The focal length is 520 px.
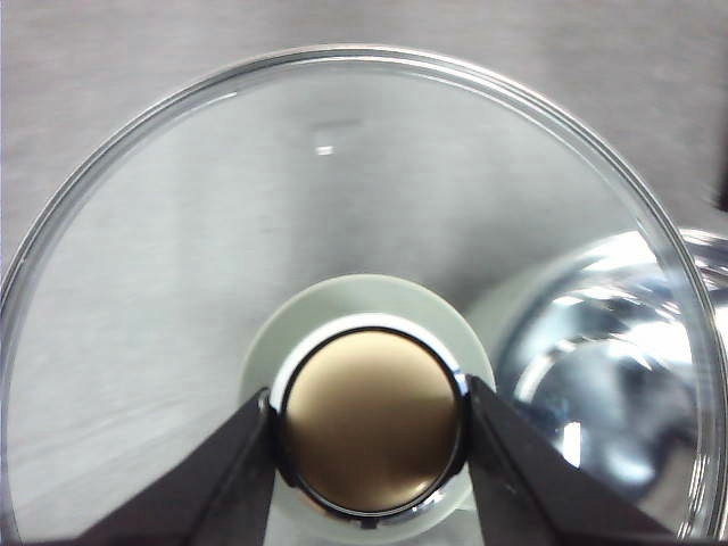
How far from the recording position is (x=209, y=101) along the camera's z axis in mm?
173

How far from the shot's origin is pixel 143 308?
40.6cm

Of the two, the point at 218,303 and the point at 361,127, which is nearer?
the point at 218,303

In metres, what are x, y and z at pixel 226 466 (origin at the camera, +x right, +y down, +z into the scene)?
(-0.026, 0.033, 0.087)

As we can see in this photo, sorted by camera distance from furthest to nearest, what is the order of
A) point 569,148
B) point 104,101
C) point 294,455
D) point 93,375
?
point 104,101, point 93,375, point 569,148, point 294,455

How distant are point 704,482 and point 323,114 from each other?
1.255ft

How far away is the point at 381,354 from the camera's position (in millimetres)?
112

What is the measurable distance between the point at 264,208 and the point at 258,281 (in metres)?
0.062

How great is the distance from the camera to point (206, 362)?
1.317 feet

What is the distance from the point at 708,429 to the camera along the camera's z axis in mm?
173

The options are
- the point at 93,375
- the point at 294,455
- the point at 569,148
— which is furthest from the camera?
the point at 93,375

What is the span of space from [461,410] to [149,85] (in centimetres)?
43.9

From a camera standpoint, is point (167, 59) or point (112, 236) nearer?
point (112, 236)

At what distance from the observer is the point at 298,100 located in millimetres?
453

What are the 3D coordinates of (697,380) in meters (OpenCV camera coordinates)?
(0.109, 0.037, 0.178)

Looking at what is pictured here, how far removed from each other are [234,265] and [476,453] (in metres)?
0.343

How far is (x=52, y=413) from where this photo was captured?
0.386 m

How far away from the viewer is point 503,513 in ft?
0.306

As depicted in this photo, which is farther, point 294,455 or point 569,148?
point 569,148

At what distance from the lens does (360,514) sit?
0.108 m

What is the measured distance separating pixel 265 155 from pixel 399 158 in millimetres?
115

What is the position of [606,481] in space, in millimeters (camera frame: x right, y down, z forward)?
(143, 132, 326)

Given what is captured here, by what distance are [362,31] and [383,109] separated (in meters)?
0.079
